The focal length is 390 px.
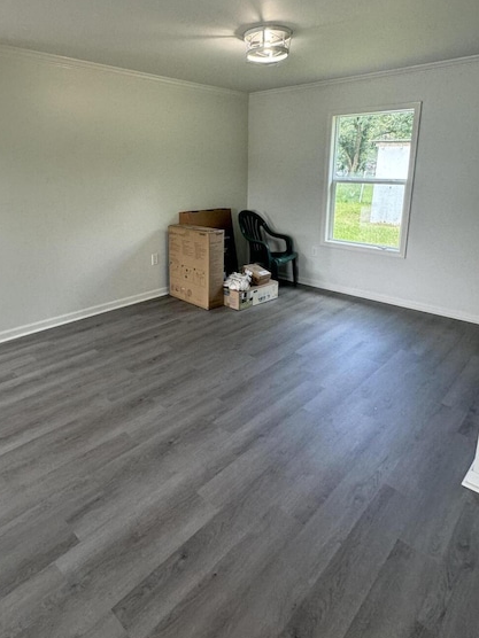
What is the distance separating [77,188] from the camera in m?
3.39

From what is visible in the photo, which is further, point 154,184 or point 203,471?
point 154,184

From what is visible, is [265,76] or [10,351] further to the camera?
[265,76]

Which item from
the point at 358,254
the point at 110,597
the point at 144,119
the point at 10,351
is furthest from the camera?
the point at 358,254

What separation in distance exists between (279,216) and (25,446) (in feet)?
12.7

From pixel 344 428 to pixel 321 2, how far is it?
8.07 feet

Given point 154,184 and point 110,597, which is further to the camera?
point 154,184

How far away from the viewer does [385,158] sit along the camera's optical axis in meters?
4.02

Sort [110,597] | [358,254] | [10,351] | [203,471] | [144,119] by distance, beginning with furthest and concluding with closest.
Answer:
[358,254]
[144,119]
[10,351]
[203,471]
[110,597]

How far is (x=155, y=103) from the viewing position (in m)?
3.76

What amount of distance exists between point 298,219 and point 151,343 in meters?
2.56

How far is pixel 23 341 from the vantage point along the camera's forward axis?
3293mm

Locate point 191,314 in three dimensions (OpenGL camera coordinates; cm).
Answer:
(-51, 7, -396)

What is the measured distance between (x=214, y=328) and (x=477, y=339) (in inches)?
89.2

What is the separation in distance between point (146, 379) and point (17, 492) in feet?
3.51

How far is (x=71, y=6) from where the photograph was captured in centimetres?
191

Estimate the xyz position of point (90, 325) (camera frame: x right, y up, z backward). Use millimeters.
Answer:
(-1437, -35, -3659)

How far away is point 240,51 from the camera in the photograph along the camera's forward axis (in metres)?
2.85

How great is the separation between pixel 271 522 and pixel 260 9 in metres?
2.71

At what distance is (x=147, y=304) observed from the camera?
423 centimetres

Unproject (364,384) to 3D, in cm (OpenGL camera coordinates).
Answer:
(84, -41, -287)

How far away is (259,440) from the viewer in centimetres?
230

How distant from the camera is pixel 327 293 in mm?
4701
